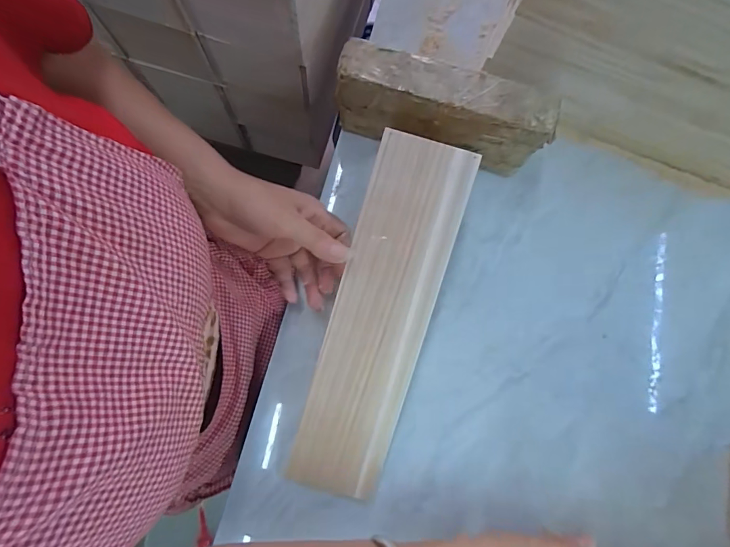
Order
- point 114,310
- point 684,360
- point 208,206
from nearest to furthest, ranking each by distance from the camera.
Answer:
point 114,310 < point 208,206 < point 684,360

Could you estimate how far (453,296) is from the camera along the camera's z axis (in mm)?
441

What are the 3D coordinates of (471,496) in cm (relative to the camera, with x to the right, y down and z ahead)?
(10.5, 22.0, 40.3)

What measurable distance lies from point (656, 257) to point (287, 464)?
46.1 centimetres

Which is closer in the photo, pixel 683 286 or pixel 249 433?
pixel 249 433

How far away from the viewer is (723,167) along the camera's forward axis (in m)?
0.446

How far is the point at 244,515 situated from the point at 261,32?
1.585 ft

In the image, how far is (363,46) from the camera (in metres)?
0.382

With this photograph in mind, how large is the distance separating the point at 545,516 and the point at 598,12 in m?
0.463

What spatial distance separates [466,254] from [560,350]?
143 millimetres

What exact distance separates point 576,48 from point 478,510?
45.8cm

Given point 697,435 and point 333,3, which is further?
point 333,3

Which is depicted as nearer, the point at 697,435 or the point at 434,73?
the point at 434,73

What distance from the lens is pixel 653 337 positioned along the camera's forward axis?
0.446m

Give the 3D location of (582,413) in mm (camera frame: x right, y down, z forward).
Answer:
(226, 146, 426)

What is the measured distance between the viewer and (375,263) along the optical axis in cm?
37.0

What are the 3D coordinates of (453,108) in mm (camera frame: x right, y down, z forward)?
(82, -153, 380)

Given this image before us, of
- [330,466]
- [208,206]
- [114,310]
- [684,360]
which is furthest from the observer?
[684,360]

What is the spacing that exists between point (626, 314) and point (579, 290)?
0.056m

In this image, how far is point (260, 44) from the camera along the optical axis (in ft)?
1.451

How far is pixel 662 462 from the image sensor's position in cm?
41.7

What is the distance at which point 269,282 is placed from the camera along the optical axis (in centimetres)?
46.9

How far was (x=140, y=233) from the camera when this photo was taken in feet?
0.746
